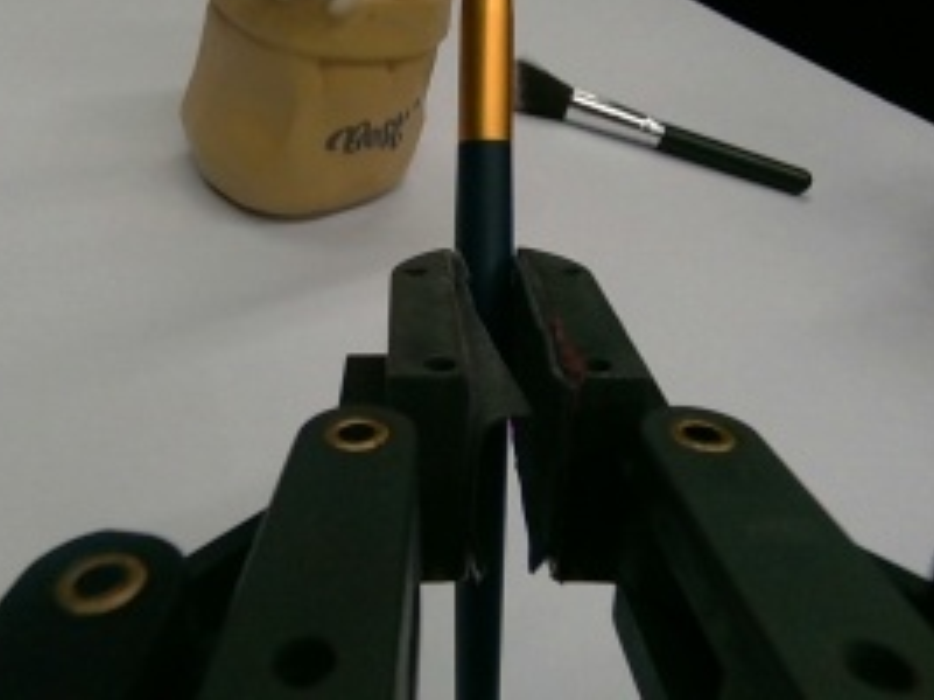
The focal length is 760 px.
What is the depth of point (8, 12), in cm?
33.0
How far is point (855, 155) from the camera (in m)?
0.413
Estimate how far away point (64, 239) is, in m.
0.227
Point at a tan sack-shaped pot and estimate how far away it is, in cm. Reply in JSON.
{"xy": [313, 78], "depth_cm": 22.5}
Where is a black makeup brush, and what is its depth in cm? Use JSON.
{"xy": [655, 127], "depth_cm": 35.4}
